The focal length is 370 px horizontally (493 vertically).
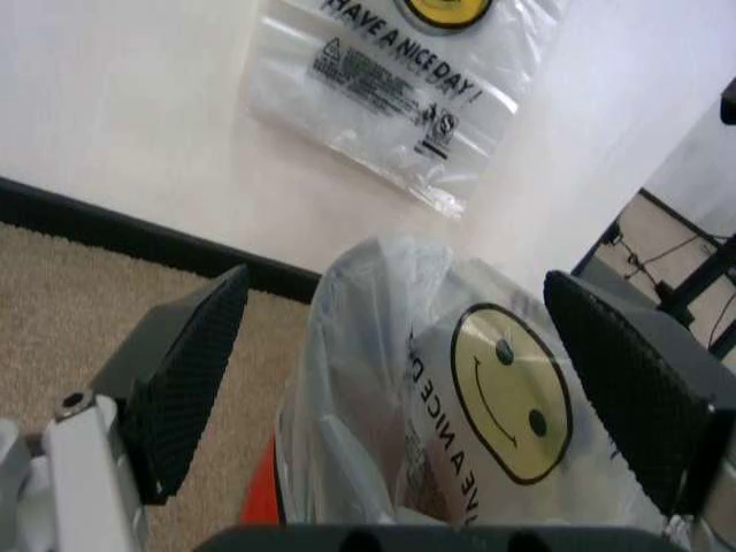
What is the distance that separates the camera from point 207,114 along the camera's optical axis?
437 mm

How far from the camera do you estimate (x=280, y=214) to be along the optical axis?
20.99 inches

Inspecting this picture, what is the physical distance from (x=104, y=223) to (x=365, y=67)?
0.366 m

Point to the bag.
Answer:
[496,391]

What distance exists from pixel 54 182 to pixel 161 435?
511 millimetres

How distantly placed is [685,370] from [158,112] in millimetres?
488

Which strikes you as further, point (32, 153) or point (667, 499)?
point (32, 153)

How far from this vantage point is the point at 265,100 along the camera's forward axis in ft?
1.338

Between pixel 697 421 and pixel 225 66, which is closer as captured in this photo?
pixel 697 421

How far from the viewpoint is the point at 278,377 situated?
536mm

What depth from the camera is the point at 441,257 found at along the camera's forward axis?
34.2 cm

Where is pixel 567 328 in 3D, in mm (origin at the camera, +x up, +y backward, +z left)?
(-11, -114, -61)

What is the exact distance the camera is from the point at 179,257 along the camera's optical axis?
0.532m

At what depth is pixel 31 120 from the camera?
0.404 metres

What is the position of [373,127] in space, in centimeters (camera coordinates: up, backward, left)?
(14.0, -46.1, -0.7)

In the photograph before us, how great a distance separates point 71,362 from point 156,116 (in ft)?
0.747

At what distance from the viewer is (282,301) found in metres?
0.612

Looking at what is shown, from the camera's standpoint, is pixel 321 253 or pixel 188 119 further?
pixel 321 253
